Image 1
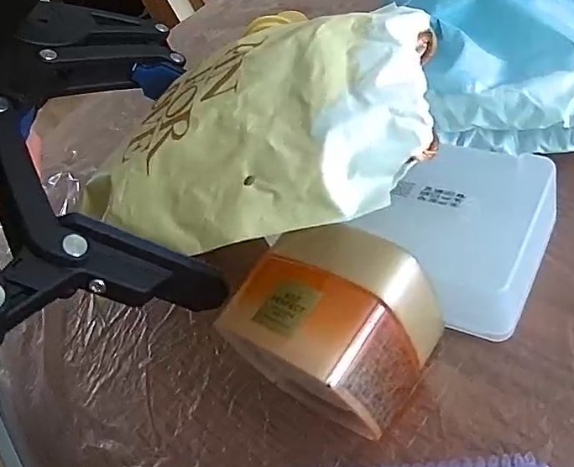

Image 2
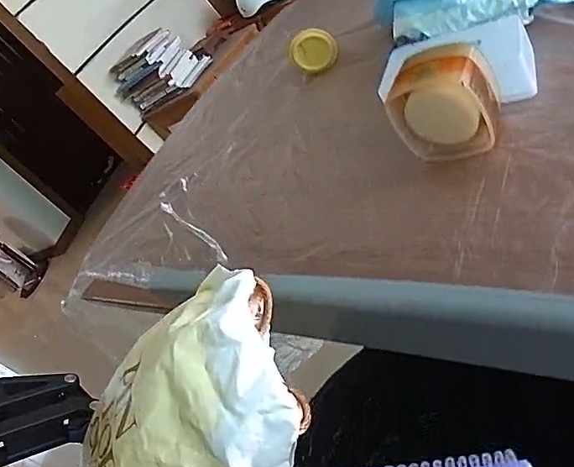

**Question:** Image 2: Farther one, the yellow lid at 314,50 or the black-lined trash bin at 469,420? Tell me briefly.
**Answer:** I think the yellow lid.

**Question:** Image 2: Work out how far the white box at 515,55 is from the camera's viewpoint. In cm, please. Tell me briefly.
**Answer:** Around 22.6 centimeters.

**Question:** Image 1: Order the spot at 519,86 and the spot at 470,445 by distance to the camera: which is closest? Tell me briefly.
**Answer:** It looks like the spot at 470,445 is nearer.

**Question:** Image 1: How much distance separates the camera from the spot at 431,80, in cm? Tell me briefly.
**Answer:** The camera is 16.3 centimeters from the spot at 431,80.

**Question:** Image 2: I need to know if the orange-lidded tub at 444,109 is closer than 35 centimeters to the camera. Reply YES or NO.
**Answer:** YES

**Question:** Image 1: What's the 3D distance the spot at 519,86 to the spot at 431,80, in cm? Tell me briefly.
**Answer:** My estimate is 2.9 centimeters.

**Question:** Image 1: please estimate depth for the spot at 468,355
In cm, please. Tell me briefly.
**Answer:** It's about 13.4 centimeters away.

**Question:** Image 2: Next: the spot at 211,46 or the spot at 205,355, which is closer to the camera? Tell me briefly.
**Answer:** The spot at 205,355 is closest.

